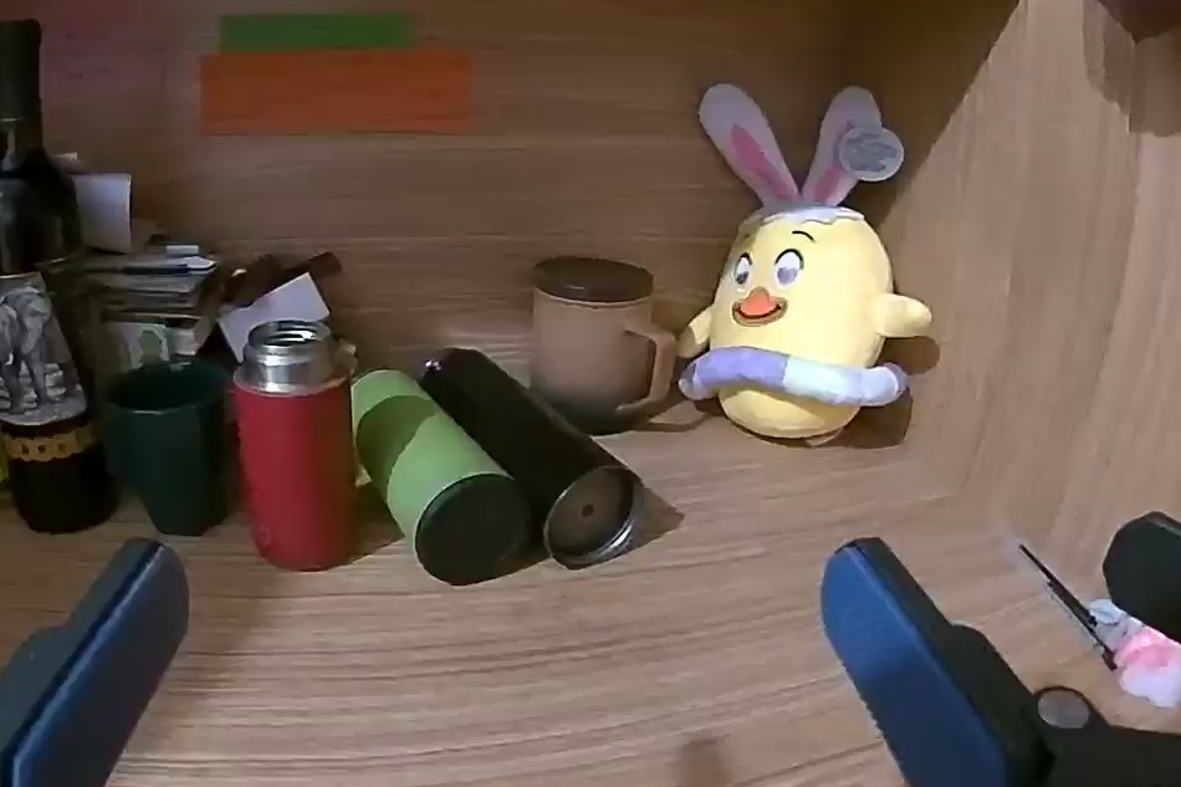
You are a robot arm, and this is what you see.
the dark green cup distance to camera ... 38.2 cm
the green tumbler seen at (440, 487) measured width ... 6.0 cm
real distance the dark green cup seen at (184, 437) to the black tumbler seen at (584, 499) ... 21.9 cm
